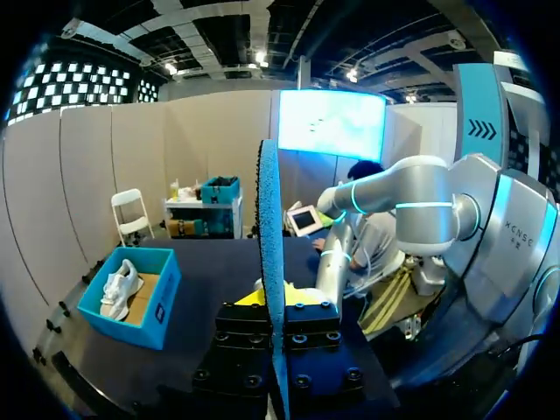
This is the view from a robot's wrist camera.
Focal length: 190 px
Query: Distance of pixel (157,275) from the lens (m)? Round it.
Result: 0.65 m
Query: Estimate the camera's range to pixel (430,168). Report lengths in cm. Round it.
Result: 23 cm
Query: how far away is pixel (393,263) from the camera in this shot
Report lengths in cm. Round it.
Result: 90 cm
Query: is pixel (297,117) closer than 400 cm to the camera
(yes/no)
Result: yes
